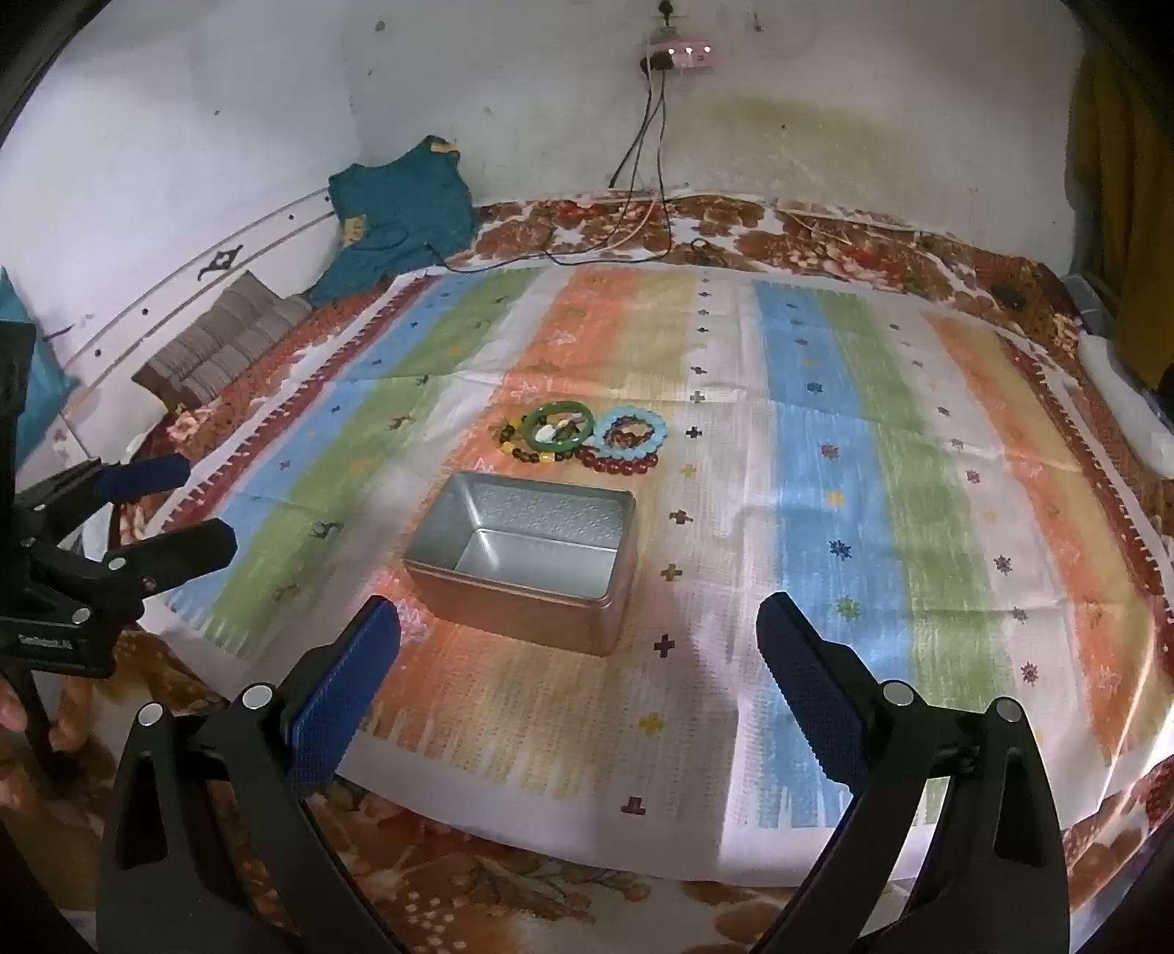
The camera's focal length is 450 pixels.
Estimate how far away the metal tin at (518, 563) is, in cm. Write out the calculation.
Physical span ≈ 11.2 cm
Edges: (506, 635), (533, 480)
Apparent span = √((533 - 506)² + (635 - 480)²) = 157 px
Depth = focal length · physical span / apparent span = 450 · 11.2 / 157 = 32.1 cm
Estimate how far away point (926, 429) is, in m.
0.413
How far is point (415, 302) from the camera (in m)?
0.753
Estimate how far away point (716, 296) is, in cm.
65.3
